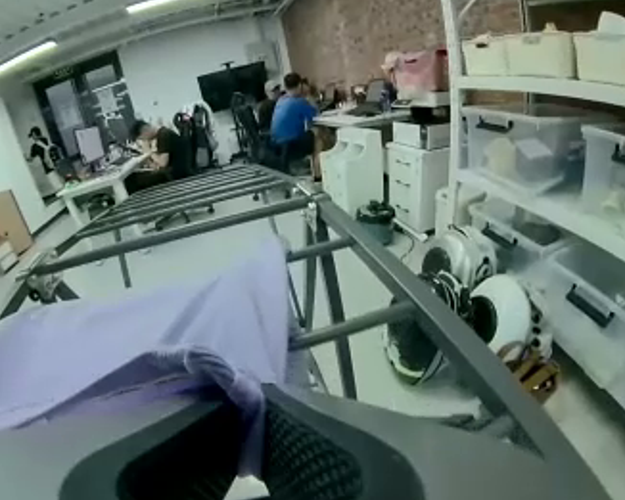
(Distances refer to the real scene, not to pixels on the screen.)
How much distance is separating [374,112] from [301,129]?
844 mm

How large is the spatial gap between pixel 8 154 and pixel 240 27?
433.0 cm

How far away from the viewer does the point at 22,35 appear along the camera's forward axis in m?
1.977

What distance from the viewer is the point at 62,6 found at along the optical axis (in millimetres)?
1984

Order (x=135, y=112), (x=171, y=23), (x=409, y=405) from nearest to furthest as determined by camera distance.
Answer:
(x=409, y=405) → (x=171, y=23) → (x=135, y=112)

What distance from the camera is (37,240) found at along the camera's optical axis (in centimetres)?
311.4

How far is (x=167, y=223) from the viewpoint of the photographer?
2863 mm

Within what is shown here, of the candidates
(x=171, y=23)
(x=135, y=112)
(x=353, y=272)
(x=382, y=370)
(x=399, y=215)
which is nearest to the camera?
(x=382, y=370)

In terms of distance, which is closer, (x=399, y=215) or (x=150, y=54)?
(x=399, y=215)

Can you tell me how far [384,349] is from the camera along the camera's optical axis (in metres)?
1.263

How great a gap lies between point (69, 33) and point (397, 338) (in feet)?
17.408

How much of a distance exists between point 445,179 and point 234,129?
4293mm

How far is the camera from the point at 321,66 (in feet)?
12.145

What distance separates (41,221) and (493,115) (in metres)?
5.669

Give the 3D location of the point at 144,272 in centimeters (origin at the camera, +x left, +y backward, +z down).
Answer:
(132.5, -204.0, 19.2)

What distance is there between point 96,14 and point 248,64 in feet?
8.367

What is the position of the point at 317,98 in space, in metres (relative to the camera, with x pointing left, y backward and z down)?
(-0.128, -3.874, -2.151)

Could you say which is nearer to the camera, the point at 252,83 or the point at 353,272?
the point at 353,272

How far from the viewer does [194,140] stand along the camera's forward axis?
100.84 inches

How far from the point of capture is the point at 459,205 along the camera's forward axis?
1.464 m

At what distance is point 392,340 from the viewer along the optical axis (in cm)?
110.4

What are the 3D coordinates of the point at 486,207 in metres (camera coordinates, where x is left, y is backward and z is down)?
(-0.792, -1.259, -0.184)

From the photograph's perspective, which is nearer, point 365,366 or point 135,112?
point 365,366
